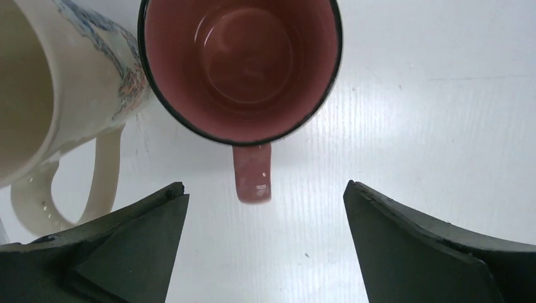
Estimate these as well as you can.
Operator: Suppose someone rolled the handle at (42, 219) directly at the mug at (241, 56). Would it head toward the right or left of the photo?
A) right
B) left
Robot: A
Operator: Does the left side of the frame lie nearer to the handle at (42, 219) than the right side does?
A) yes
B) no
Robot: A
Operator: If the lens is focused on the handle at (42, 219), should I tell the photographer to turn the focus nearer or farther to sharpen the mug at (241, 56)?
A) nearer
B) farther
Robot: B
